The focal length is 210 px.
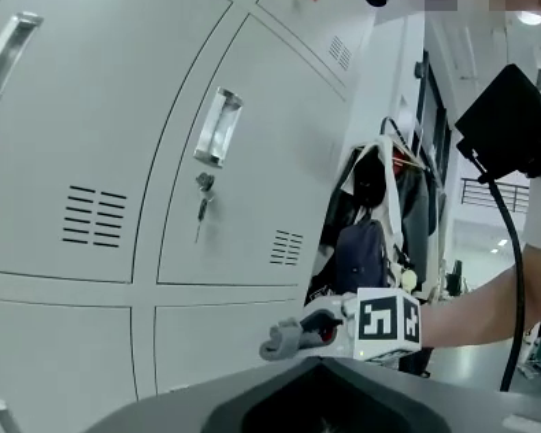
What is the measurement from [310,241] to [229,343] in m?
0.236

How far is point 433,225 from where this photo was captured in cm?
92.7

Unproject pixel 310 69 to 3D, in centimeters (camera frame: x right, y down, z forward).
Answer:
(5.9, -27.2, 35.1)

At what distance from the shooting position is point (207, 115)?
0.872 feet

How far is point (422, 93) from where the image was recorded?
7.112 feet

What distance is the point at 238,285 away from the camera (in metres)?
0.313

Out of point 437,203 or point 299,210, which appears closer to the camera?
point 299,210

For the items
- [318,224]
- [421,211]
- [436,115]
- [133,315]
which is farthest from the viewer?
[436,115]

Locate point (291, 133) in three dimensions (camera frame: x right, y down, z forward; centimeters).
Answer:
(3.0, -13.9, 34.5)

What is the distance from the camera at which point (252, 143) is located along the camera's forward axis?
30.8 centimetres

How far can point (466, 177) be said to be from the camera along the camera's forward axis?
3.333 m

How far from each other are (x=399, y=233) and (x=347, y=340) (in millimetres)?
758

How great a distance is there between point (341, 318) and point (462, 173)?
17.086ft

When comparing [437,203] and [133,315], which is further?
[437,203]

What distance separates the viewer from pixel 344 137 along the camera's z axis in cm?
42.6

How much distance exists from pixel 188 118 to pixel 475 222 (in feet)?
17.165

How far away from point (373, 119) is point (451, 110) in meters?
3.466

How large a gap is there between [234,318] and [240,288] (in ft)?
0.169

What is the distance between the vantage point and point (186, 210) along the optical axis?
26.2 cm

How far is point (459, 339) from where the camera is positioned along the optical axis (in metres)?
0.190

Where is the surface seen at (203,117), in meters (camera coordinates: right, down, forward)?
(-0.087, -0.126, 0.263)

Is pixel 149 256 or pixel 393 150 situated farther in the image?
pixel 393 150

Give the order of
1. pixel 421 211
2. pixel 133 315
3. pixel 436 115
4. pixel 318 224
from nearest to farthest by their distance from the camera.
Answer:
1. pixel 133 315
2. pixel 318 224
3. pixel 421 211
4. pixel 436 115
